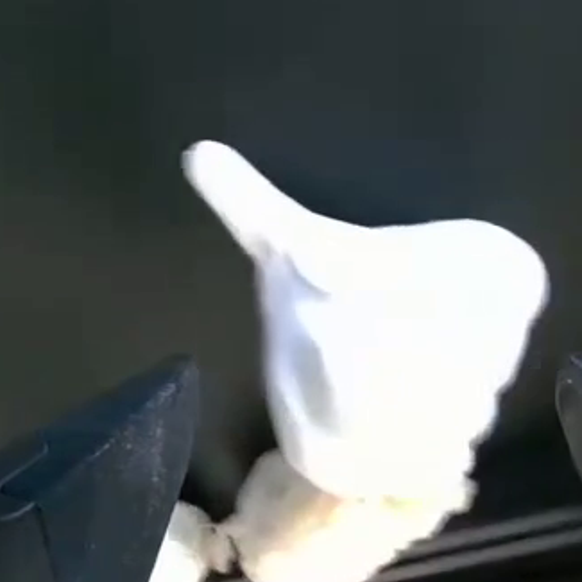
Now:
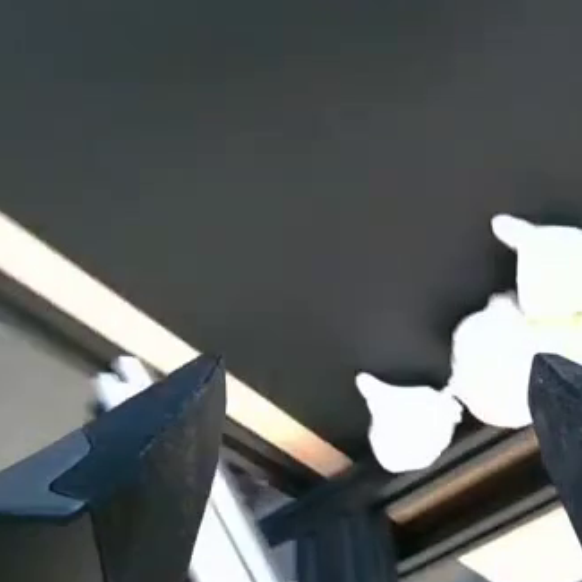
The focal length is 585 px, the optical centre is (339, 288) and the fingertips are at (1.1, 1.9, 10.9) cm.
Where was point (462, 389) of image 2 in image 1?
[247, 540]
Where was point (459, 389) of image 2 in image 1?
[238, 533]
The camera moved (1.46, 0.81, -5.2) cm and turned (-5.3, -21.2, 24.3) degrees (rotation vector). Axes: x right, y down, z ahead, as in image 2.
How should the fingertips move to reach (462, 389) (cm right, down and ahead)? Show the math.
Same point in image 1: (247, 540)
Lens distortion: small
Without the rotation = (247, 540) rotated by (5.3, 21.2, -24.3) degrees = (562, 458)
Parallax in x = 562 - 462 = 100 px
Pixels from centre = 562 - 339 = 223 px
Depth = (focal length * move right - pixels from centre * move ahead) / parallax = (585 * 1.46 - 223 * (-5.2)) / 100 = (854.1 - (-1159.6)) / 100 = 2013.7 / 100 = 20.1 cm
Right of the camera = (x - centre x) * depth / focal length = (462 - 339) * 20.1 / 585 = 4.2 cm
Down from the camera = (y - centre y) * depth / focal length = (389 - 288) * 20.1 / 585 = 3.5 cm
Offset = (right, down, depth) - fingertips = (4.2, 3.5, 20.1) - (1.1, 1.9, 10.9) = (3.1, 1.6, 9.2) cm
Between the fingers? no
